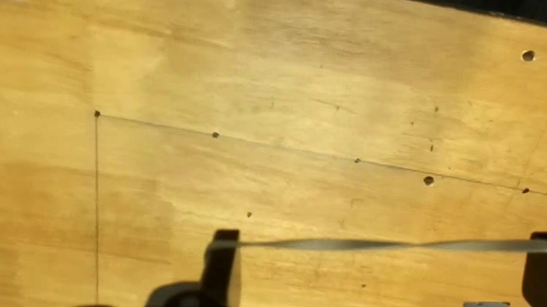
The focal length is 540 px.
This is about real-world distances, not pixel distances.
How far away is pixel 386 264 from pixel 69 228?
31.8cm

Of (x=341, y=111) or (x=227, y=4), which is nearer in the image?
(x=227, y=4)

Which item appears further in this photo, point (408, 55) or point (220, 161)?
point (220, 161)

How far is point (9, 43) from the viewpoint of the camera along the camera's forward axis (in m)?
0.451

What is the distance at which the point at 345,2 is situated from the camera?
426mm

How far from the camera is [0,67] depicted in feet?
1.514

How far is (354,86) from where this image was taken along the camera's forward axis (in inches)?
17.99

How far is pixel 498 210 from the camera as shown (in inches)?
20.01

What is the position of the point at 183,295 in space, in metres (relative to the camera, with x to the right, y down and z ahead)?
(-0.019, 0.031, 0.115)

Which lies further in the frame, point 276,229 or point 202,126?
point 276,229

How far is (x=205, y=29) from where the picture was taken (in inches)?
17.30

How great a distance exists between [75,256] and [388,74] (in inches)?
14.19

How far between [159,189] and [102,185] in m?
0.054

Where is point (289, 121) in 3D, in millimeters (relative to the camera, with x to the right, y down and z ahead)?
(14, -28, 474)

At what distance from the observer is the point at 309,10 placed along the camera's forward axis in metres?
0.430

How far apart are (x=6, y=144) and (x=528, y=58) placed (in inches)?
18.15

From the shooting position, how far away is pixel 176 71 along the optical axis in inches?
17.97
